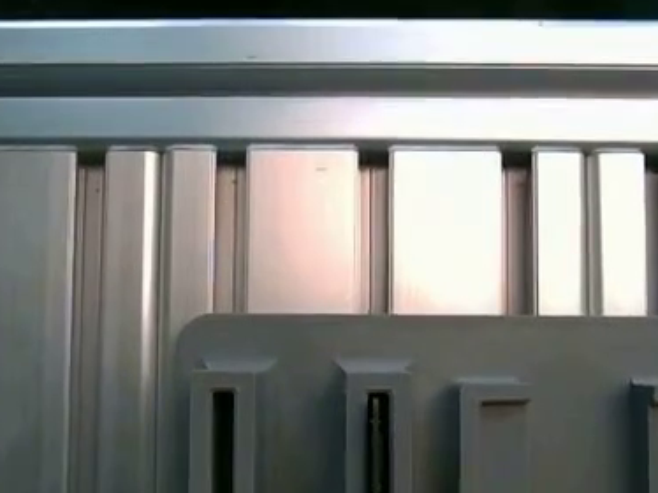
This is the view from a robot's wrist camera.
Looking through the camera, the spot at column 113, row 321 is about 7.4 inches away.
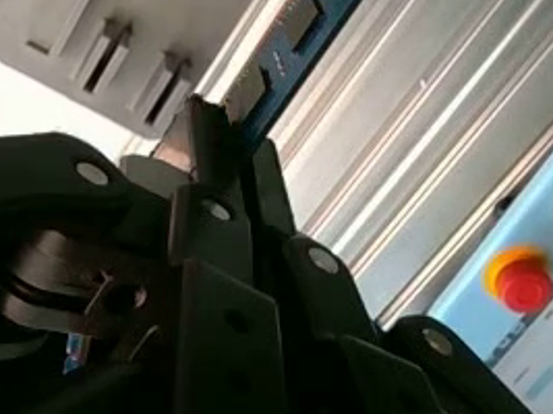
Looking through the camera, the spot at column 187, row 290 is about 3.9 inches away.
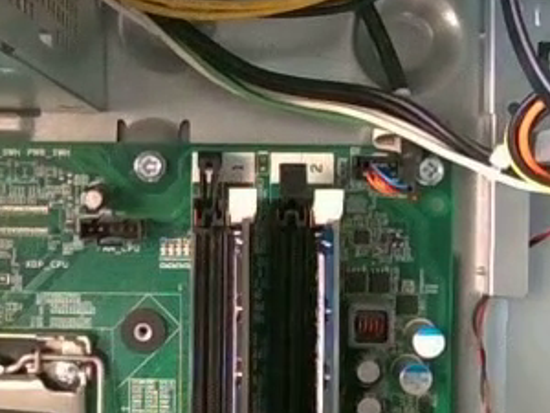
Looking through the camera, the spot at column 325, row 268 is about 7.1 inches away.
